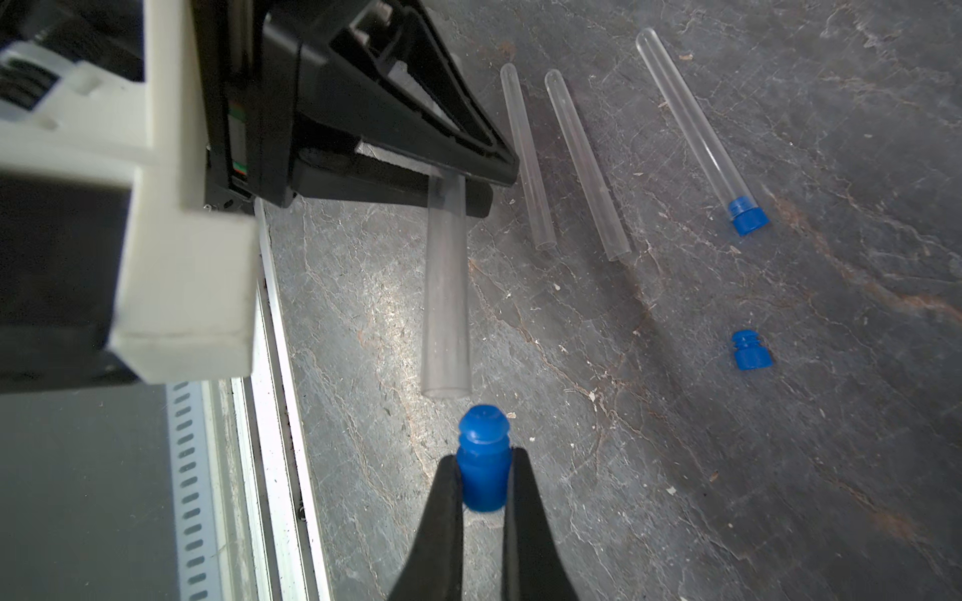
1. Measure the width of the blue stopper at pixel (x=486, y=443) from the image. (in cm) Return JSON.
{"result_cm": 1.4}
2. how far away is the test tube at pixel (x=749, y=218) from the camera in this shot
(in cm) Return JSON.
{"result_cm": 20.7}
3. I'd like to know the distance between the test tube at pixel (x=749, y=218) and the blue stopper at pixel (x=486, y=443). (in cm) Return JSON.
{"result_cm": 22.0}
